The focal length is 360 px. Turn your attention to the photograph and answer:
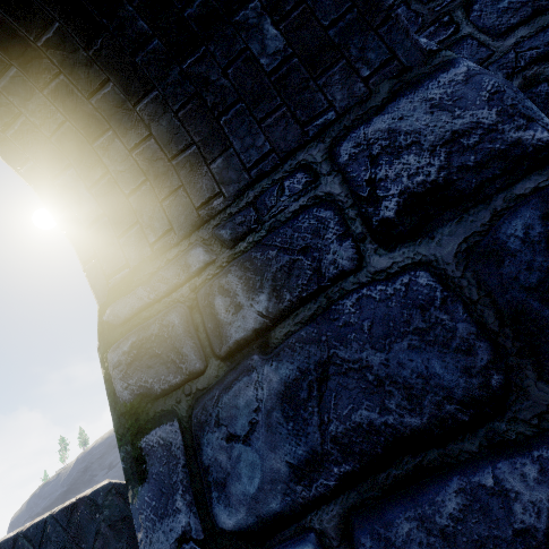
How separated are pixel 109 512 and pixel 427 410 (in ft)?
7.32

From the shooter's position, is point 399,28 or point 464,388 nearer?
point 464,388

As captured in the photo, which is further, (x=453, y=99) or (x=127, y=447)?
(x=127, y=447)

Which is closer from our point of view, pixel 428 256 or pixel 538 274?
pixel 538 274

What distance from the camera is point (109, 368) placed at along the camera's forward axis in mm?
2005

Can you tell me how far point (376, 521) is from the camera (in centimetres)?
127

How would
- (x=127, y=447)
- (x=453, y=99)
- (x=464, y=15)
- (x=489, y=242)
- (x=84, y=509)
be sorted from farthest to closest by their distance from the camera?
(x=464, y=15), (x=84, y=509), (x=127, y=447), (x=453, y=99), (x=489, y=242)

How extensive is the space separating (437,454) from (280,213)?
111 cm

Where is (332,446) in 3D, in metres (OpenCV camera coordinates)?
(0.22, 0.63, 1.38)

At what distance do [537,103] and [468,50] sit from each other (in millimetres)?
789

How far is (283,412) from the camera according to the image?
1.49 meters

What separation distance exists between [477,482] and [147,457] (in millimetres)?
1379

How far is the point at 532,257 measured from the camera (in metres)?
1.16

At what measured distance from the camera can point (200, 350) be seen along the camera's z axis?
173 centimetres

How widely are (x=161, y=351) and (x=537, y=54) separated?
3520 millimetres

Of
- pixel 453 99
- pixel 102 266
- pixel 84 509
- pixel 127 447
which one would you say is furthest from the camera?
pixel 84 509

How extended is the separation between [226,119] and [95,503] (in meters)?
2.53

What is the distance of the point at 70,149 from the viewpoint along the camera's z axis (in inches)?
82.5

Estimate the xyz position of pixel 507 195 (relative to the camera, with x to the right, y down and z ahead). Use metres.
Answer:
(0.83, -0.28, 1.22)

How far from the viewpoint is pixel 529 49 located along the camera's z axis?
269 centimetres

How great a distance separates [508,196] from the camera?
1215mm

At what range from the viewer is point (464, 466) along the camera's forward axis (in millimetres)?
1168

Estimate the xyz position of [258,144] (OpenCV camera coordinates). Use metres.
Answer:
(-0.07, -0.65, 1.76)
